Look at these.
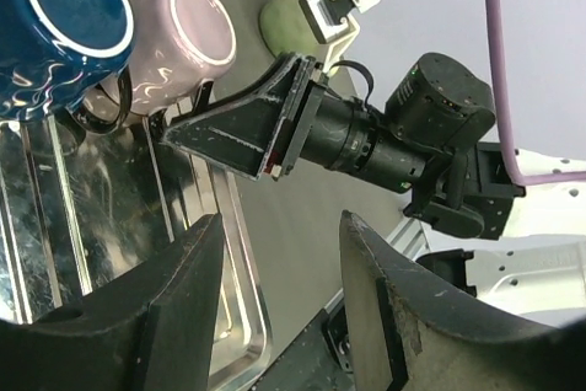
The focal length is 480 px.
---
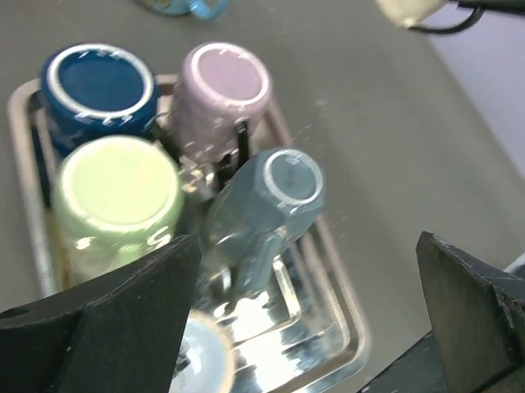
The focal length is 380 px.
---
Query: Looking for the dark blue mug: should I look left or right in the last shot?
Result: left
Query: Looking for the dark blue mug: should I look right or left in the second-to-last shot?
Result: left
